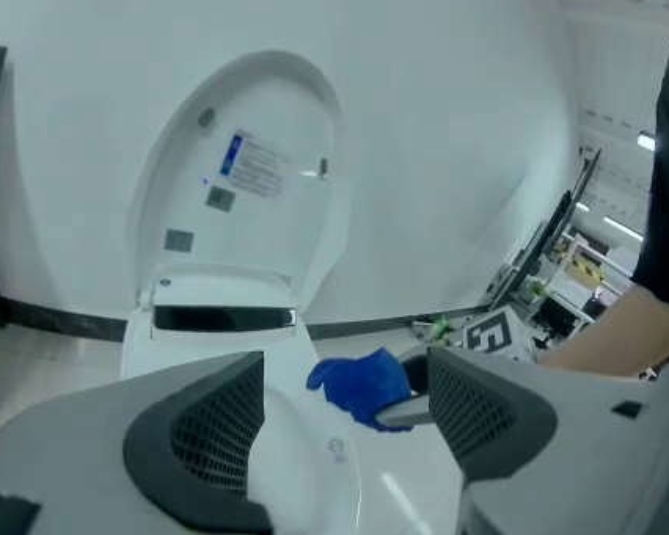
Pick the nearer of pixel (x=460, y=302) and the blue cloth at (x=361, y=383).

The closer one is the blue cloth at (x=361, y=383).

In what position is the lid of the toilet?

Raised and open.

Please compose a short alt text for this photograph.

A gripper with grey, textured jaws is positioned in front of a white toilet, with a blue item beside one jaw.

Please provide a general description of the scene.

A white toilet stands against a plain white wall on a pale, shiny floor, with two grey gripper jaws in the foreground. A blue item is near the right-hand jaw, and a person's bare forearm reaches in from the right. Shelving and ceiling lights are visible in the background on the right.

